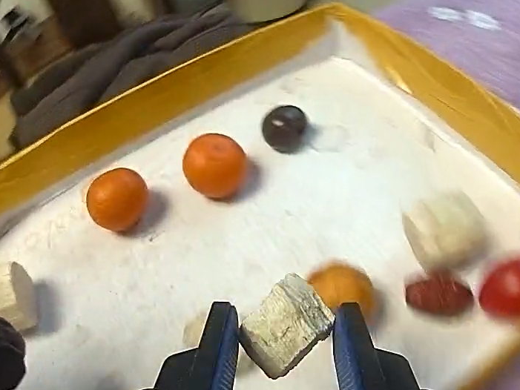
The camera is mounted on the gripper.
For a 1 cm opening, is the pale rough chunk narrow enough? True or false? False.
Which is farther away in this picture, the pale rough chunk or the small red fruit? The small red fruit.
